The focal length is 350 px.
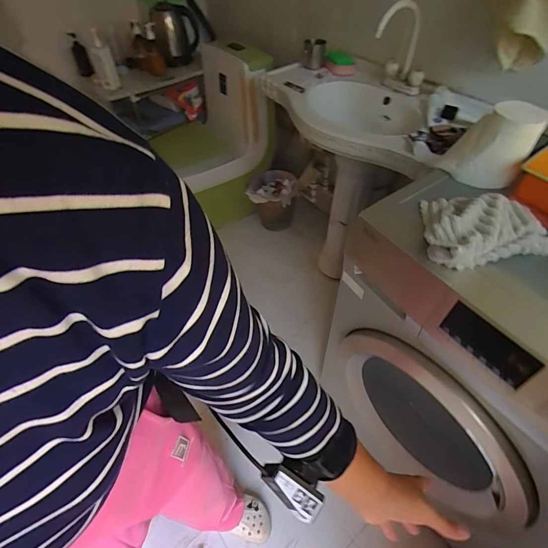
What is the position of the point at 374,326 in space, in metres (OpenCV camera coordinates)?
(0.212, 0.112, 0.736)

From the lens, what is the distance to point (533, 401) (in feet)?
1.593

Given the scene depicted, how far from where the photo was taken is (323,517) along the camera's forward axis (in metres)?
1.056

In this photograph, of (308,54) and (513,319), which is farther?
(308,54)

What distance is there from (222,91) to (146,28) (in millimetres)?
417

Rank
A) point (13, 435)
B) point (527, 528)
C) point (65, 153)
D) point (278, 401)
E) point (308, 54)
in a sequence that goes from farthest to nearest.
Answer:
point (308, 54)
point (527, 528)
point (278, 401)
point (13, 435)
point (65, 153)

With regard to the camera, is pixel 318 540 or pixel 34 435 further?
pixel 318 540

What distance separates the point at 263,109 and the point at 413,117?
62.8 centimetres

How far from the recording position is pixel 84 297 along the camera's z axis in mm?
160

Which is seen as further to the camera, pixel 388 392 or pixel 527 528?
pixel 388 392

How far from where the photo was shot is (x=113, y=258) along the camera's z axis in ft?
0.526

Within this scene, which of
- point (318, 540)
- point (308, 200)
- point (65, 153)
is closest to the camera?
point (65, 153)

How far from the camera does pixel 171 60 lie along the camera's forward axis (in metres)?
1.660

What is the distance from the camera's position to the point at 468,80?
3.451ft

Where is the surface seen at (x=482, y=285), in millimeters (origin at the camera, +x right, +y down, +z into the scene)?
(323, 18, 538)

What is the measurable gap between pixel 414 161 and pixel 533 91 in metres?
0.432

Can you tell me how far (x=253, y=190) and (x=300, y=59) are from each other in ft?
2.104

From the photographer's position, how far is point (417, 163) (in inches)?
35.90

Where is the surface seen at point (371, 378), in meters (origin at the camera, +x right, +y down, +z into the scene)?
(0.239, 0.257, 0.849)

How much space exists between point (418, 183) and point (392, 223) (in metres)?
0.133

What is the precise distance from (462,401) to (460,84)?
975 mm

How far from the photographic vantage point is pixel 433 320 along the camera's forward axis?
1.920 ft

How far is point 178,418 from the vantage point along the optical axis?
0.492 meters
